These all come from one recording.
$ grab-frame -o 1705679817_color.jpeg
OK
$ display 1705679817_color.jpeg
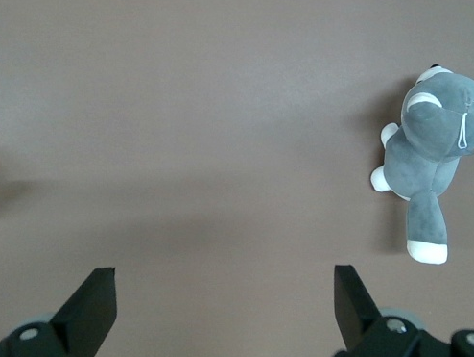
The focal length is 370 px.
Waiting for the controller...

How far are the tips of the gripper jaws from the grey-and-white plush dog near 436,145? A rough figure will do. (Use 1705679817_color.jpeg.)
407 mm

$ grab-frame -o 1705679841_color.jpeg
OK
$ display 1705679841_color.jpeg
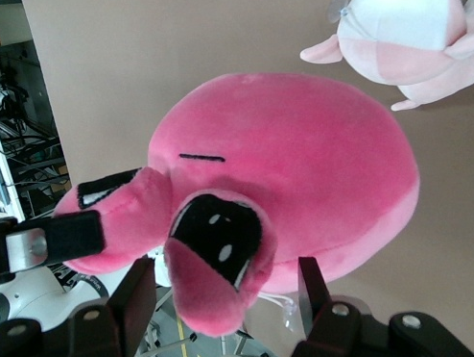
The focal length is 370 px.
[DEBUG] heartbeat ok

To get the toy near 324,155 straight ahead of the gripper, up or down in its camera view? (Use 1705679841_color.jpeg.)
up

